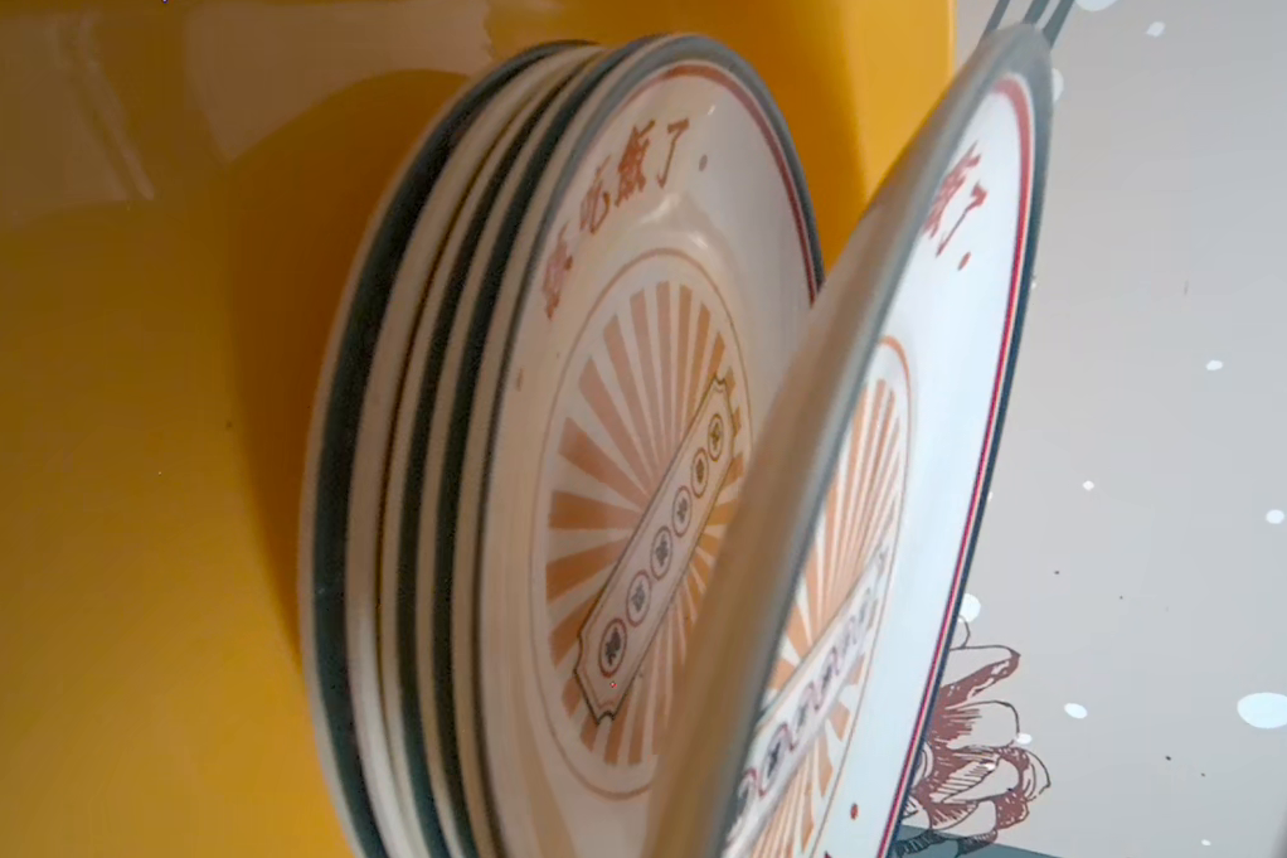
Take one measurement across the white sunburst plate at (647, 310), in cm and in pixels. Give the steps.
Real size ≈ 13.1 cm
Edges: (491, 822), (724, 49)
Size in the image = √((724 - 491)² + (822 - 49)²) = 807 px
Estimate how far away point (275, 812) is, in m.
0.140
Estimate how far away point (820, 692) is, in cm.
16.6
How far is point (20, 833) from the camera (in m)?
0.107
